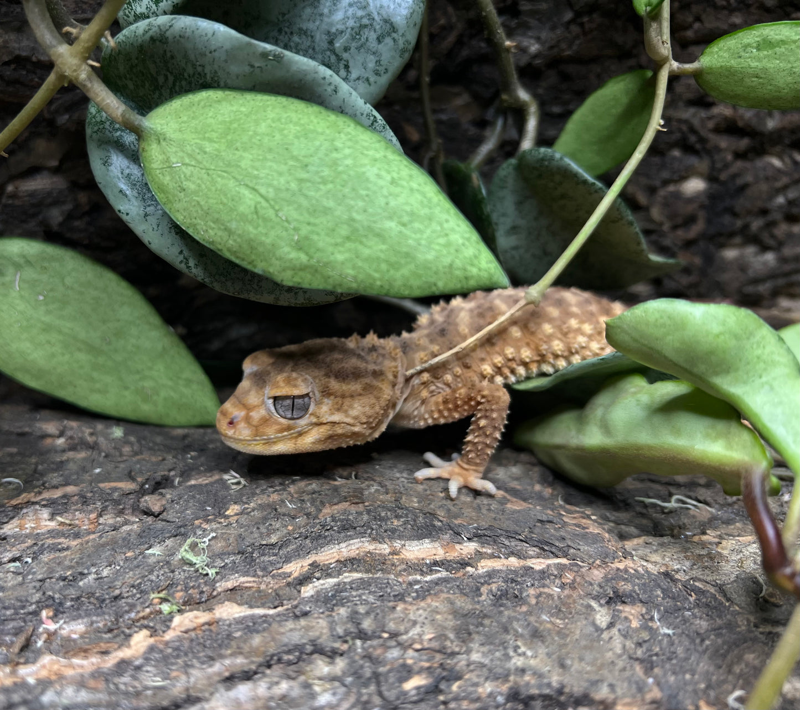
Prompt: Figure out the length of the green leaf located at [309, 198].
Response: 62 mm

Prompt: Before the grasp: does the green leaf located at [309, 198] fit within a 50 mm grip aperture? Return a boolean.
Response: true

